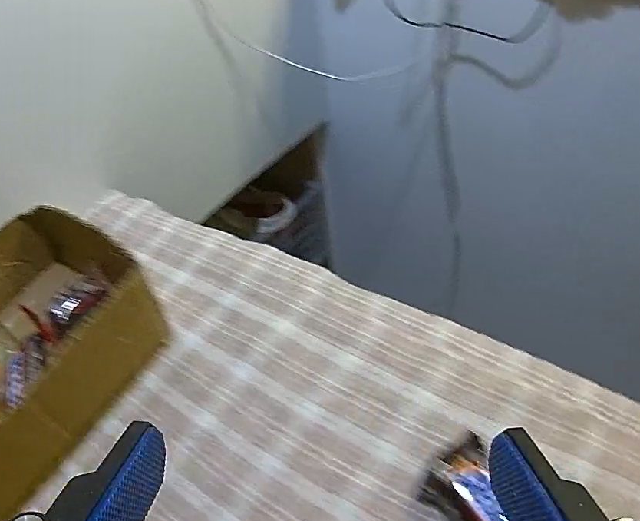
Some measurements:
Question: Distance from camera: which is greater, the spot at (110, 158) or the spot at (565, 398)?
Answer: The spot at (110, 158).

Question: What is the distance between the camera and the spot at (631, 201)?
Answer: 20.2 inches.

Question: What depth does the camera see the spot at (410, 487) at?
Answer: 8.3 inches.

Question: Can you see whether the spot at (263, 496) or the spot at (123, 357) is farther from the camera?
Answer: The spot at (123, 357).

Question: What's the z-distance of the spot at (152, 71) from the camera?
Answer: 17.9 inches.

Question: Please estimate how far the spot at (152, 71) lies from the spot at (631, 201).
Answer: 23.4 inches.

